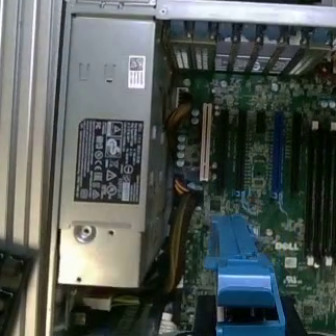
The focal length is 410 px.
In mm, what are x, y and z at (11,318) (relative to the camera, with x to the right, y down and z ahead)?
(-176, 170, 488)

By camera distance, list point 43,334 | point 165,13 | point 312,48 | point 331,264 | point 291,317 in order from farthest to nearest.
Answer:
point 43,334 → point 331,264 → point 312,48 → point 165,13 → point 291,317

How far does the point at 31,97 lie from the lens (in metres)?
0.501

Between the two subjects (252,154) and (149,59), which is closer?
(149,59)

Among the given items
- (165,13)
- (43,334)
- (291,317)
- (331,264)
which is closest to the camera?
(291,317)

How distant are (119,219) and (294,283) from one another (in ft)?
0.787

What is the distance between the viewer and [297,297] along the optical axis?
455 millimetres

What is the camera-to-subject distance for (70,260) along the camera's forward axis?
1.077 ft

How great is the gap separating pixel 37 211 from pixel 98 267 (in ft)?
0.666

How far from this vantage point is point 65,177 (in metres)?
0.327

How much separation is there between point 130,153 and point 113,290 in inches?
5.76

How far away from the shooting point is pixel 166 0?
315mm

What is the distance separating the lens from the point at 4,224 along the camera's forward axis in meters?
0.505

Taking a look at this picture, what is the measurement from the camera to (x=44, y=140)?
1.641ft

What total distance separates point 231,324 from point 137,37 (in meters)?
0.262

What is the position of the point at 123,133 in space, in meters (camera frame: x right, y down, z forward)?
(-0.034, -0.027, 0.323)

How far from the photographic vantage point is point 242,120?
457 mm

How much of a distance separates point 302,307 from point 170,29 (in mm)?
332

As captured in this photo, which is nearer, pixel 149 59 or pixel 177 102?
pixel 149 59

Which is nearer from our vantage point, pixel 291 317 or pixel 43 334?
pixel 291 317

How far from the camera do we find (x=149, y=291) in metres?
0.405

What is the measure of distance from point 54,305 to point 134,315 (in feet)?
0.297

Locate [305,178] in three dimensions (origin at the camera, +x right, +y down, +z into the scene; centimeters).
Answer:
(15.6, 1.2, 45.4)
